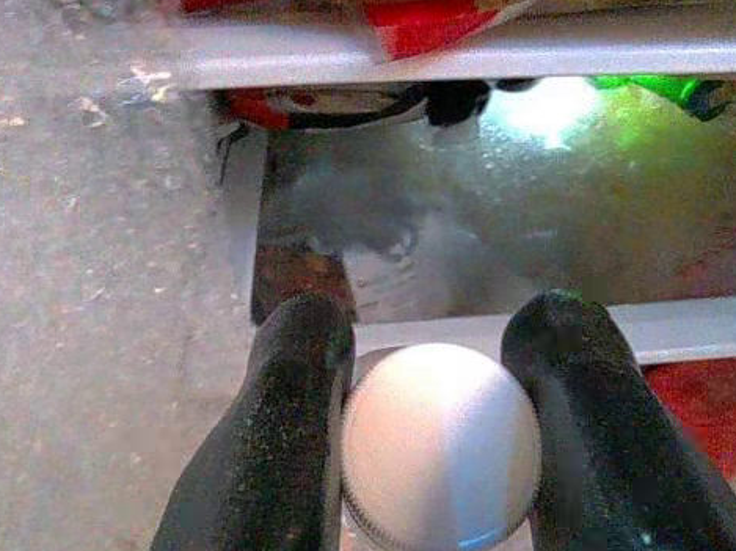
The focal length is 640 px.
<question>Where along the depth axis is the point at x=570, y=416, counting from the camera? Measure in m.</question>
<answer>around 0.072 meters</answer>
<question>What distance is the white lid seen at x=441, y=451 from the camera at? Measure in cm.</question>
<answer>around 7.7 centimeters</answer>
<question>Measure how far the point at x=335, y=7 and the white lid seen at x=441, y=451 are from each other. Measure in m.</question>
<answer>around 0.181 meters</answer>
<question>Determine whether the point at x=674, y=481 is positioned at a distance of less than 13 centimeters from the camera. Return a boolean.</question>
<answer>true</answer>
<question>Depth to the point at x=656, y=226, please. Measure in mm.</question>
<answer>around 444 millimeters</answer>
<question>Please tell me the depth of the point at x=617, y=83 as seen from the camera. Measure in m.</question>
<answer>around 0.572 meters</answer>
